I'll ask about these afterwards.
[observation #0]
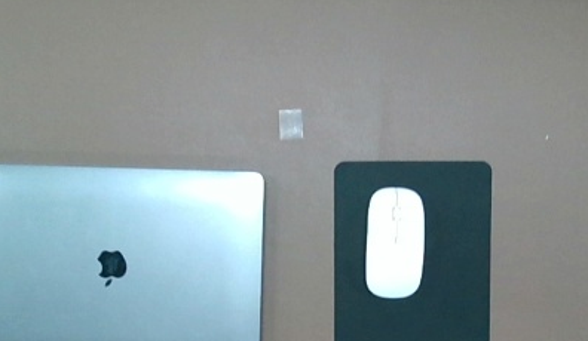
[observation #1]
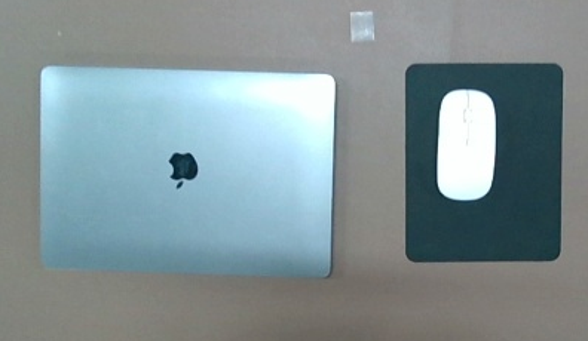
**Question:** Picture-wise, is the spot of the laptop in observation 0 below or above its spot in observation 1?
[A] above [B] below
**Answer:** B

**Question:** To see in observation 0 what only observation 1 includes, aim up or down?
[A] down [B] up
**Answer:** A

